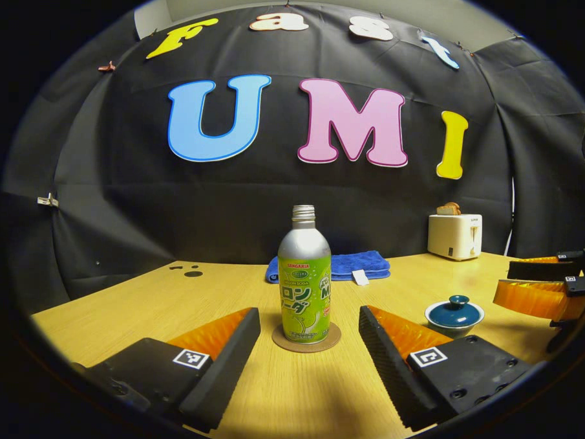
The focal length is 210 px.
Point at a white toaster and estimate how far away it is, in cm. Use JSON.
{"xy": [453, 229], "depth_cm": 55.2}
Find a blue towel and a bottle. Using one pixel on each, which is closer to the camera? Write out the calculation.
Blue towel: at (367, 260), depth: about 55.1 cm
Bottle: at (304, 255), depth: about 21.9 cm
Comparison: 21.9 < 55.1
Closer to the camera: bottle
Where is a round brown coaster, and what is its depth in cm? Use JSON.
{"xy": [298, 348], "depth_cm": 21.4}
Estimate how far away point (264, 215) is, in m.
0.57
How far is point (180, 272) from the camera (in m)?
0.49
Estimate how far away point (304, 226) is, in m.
0.24
